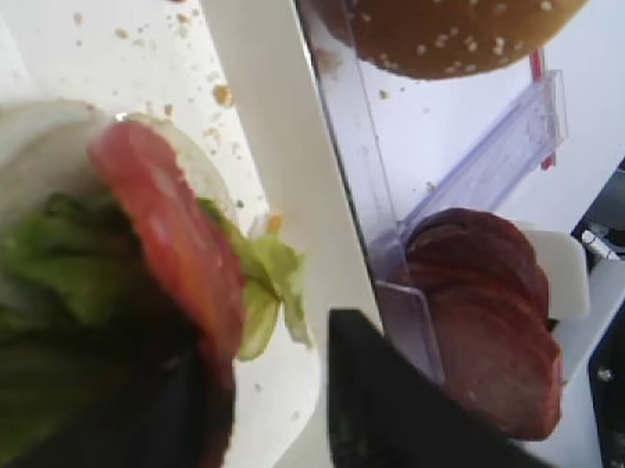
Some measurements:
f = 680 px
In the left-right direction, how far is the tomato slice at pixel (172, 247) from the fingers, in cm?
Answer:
It comes to 1.5 centimeters to the left.
